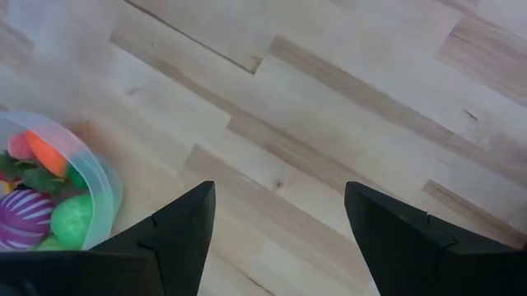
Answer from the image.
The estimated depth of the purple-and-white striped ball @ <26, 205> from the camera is 25.9 cm.
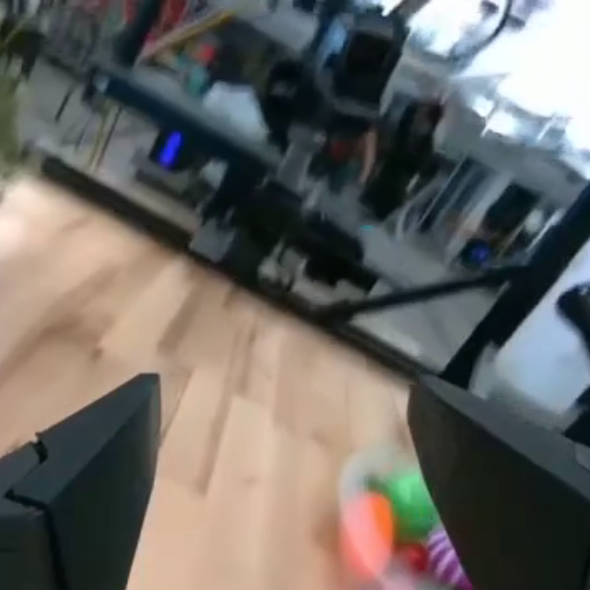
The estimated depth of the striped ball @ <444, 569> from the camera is 35.6 cm.
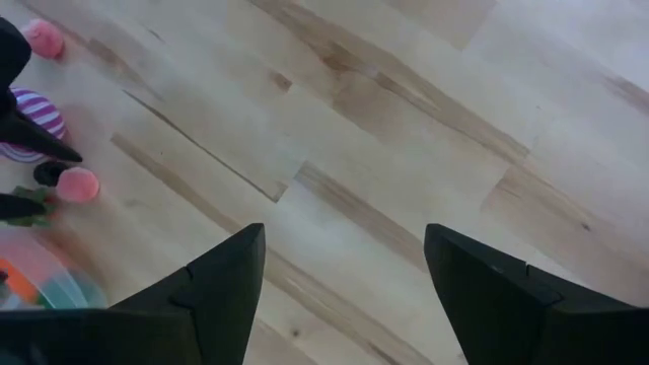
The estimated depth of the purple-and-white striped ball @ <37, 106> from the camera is 26.1 cm.
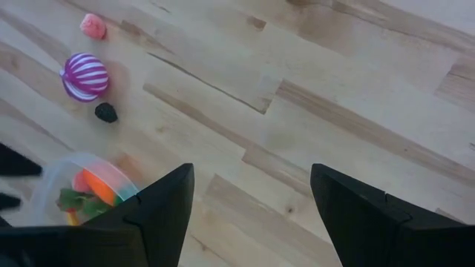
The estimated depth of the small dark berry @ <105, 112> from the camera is 30.5 cm.
